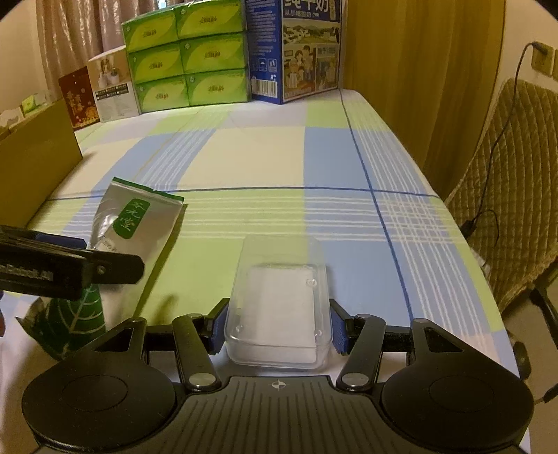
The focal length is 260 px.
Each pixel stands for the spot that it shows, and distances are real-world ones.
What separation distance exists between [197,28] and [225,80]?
0.434ft

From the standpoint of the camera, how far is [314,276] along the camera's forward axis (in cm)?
16.6

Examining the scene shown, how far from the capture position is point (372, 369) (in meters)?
0.061

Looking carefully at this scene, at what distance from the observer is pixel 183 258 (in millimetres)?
207

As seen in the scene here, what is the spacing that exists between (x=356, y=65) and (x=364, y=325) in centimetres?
65.6

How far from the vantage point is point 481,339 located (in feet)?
0.462

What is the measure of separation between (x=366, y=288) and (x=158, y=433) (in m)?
0.171

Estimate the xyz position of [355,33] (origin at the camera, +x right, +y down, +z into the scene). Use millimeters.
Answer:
(190, -498, 456)

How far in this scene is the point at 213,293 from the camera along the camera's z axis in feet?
0.602

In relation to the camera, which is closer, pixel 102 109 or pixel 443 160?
pixel 102 109

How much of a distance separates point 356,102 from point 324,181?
343 mm

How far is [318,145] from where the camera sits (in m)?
0.341

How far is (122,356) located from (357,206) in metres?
0.235

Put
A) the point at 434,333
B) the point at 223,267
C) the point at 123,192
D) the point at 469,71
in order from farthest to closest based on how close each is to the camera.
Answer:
the point at 469,71 > the point at 223,267 > the point at 123,192 > the point at 434,333

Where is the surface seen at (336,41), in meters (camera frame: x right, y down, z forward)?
(0.142, -0.471, 0.471)

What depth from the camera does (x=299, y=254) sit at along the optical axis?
178 mm

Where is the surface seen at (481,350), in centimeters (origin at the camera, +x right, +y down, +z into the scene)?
(15.0, 8.0, 13.5)

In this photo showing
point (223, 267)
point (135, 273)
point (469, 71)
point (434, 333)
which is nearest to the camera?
point (434, 333)

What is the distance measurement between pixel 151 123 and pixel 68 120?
0.180 metres

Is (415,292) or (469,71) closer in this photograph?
(415,292)

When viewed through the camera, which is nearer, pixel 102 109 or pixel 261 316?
pixel 261 316

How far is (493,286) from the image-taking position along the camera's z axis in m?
0.478

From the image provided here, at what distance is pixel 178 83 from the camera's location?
17.80 inches
